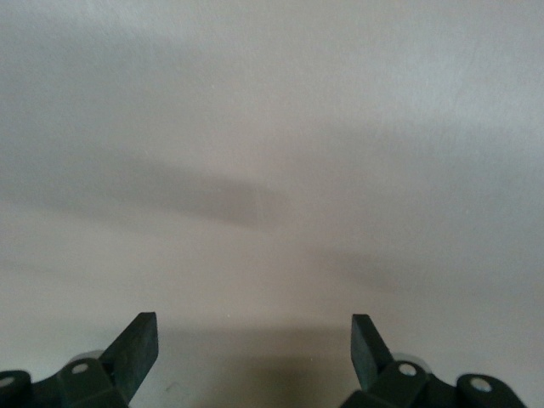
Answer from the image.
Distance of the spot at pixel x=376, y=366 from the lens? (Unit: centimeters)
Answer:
Maybe 11.3 cm.
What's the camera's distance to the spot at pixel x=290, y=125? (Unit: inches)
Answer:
Looks like 9.7 in.
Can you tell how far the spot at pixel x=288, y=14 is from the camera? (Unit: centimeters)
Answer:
Roughly 21.9 cm from the viewpoint.
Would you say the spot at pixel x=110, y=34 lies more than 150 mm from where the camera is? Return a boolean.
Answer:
true
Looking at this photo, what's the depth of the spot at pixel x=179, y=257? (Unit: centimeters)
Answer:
Its depth is about 29.3 cm.
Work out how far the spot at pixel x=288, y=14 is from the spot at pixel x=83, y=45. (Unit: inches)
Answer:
About 5.8 in, straight-line.
